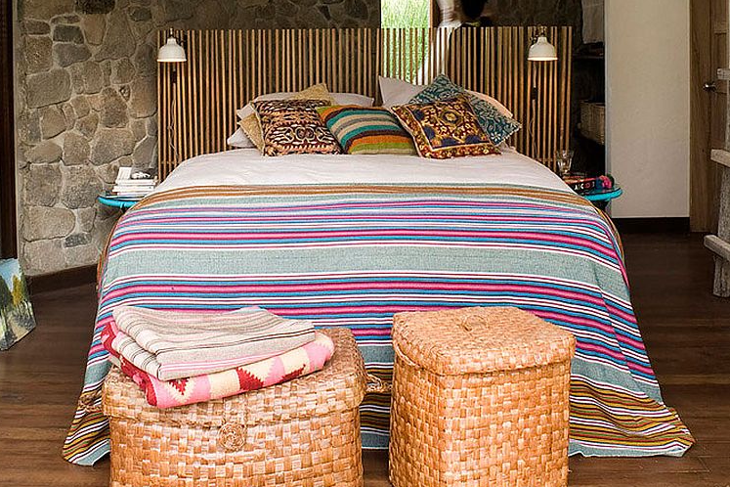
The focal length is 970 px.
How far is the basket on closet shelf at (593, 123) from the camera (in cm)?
675.8
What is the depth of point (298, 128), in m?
4.543
